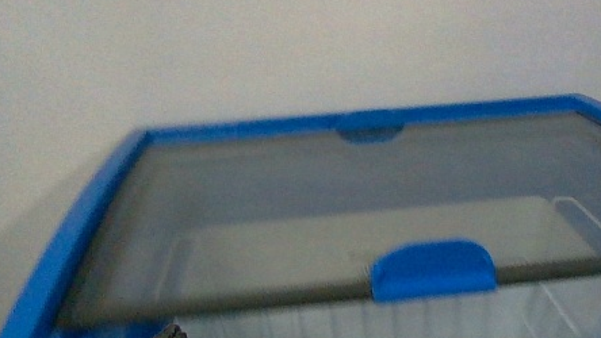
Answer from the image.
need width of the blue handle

1.3 in

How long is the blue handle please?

3.0 in

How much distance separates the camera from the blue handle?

13.3 in

